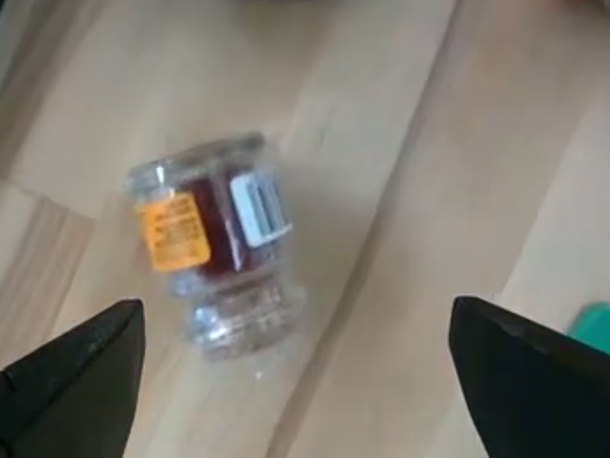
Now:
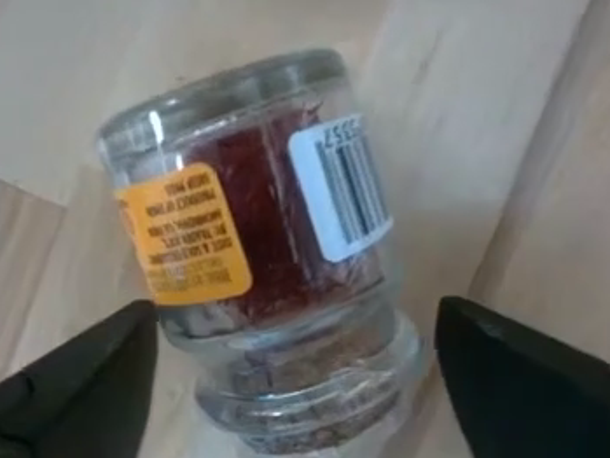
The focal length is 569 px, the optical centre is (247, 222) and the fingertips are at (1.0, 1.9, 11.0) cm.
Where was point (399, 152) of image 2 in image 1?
[307, 187]
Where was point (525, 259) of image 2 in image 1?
[388, 251]
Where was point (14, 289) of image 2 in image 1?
[60, 273]
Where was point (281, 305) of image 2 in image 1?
[225, 269]
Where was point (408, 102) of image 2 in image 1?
[313, 155]
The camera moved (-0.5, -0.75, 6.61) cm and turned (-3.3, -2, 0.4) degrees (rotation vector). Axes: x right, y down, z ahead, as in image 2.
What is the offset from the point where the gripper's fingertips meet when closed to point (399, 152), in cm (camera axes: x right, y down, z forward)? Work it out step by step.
Same point in image 1: (307, 187)
Lens distortion: small
Without the rotation = (307, 187) rotated by (3.3, 2, -0.4) degrees = (327, 153)
Shift in x = 327 − 399 = -72 px
Pixels from centre = 327 − 247 = 80 px
Depth = (focal length × move right − pixels from centre × move ahead) ÷ shift = (569 × (-0.5) − 80 × 6.61) ÷ (-72) = (-284.5 − 528.8) ÷ (-72) = -813.3 ÷ (-72) = 11.3 cm
Right of the camera = (x − centre x) × depth ÷ focal length = (399 − 247) × 11.3 ÷ 569 = 3.0 cm
Down from the camera = (y − centre y) × depth ÷ focal length = (152 − 222) × 11.3 ÷ 569 = -1.4 cm
Offset = (right, down, depth) − fingertips = (3.0, -1.4, 11.3) − (1.0, 1.9, 11.0) = (2.0, -3.3, 0.3) cm
Between the fingers? no
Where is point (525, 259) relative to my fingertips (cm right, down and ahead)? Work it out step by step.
Same point in image 1: (388, 251)
Lens distortion: small
Without the rotation = (388, 251) rotated by (3.3, 2, -0.4) degrees = (409, 217)
Shift in x = 409 − 525 = -116 px
Pixels from centre = 409 − 247 = 162 px
Depth = (focal length × move right − pixels from centre × move ahead) ÷ shift = (569 × (-0.5) − 162 × 6.61) ÷ (-116) = (-284.5 − 1070.82) ÷ (-116) = -1355.32 ÷ (-116) = 11.7 cm
Right of the camera = (x − centre x) × depth ÷ focal length = (525 − 247) × 11.7 ÷ 569 = 5.7 cm
Down from the camera = (y − centre y) × depth ÷ focal length = (259 − 222) × 11.7 ÷ 569 = 0.8 cm
Offset = (right, down, depth) − fingertips = (5.7, 0.8, 11.7) − (1.0, 1.9, 11.0) = (4.7, -1.1, 0.7) cm
Between the fingers? maybe
